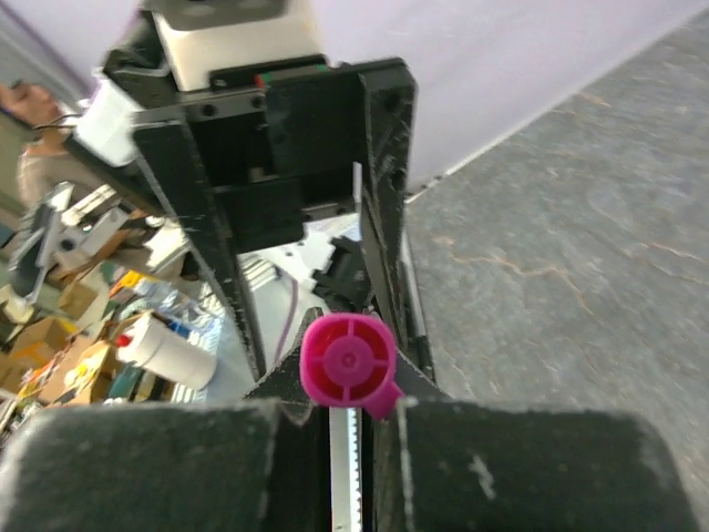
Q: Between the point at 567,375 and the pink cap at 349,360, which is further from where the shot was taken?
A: The point at 567,375
